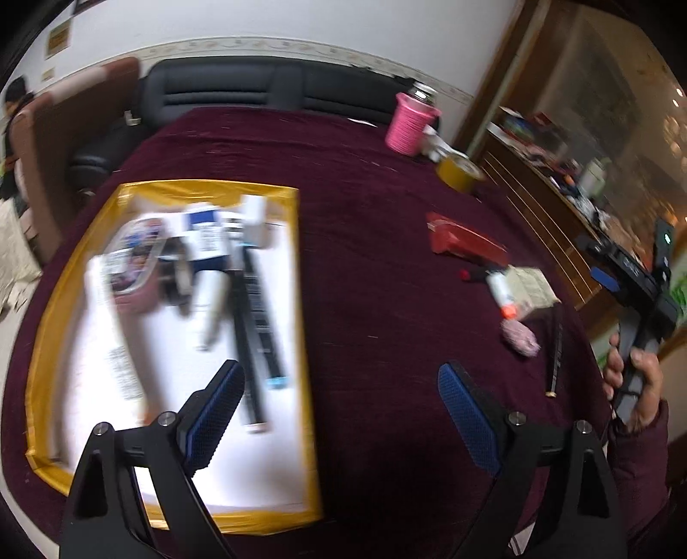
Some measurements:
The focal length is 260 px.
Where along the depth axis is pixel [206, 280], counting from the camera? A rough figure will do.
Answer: 20 cm
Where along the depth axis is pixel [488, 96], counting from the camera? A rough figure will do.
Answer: 117 cm
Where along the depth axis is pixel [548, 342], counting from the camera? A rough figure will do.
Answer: 31 cm
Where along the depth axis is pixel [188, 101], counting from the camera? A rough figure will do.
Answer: 98 cm
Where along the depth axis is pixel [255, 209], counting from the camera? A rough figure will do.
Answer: 25 cm
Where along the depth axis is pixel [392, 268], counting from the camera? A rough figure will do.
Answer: 31 cm
